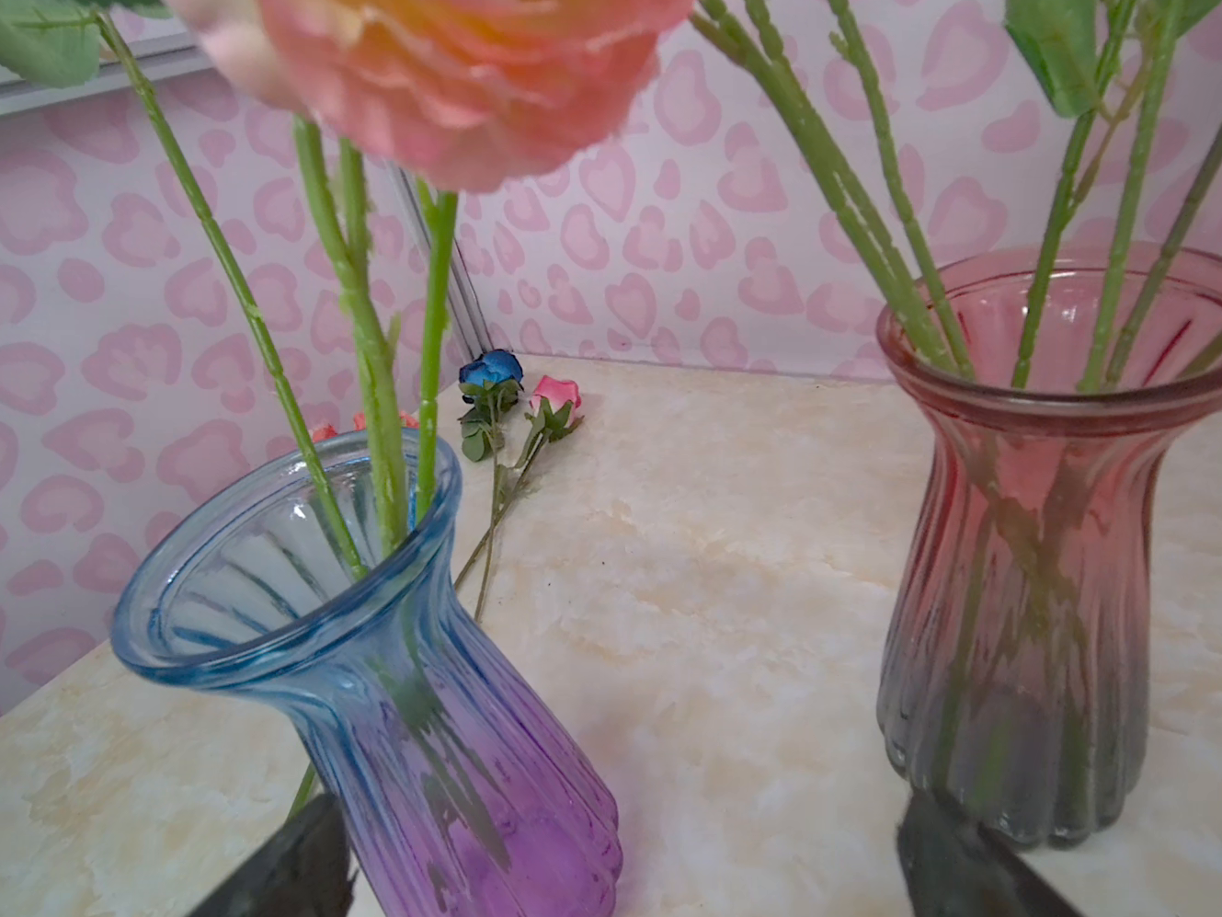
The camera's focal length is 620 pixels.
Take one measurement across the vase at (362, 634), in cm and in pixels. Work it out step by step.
True size ≈ 22.3 cm
Opposite edges: (225, 490), (614, 898)
Apparent size = √((614 − 225)² + (898 − 490)²) = 564 px
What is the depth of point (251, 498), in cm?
21.4
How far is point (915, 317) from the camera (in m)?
0.192
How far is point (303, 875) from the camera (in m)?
0.081
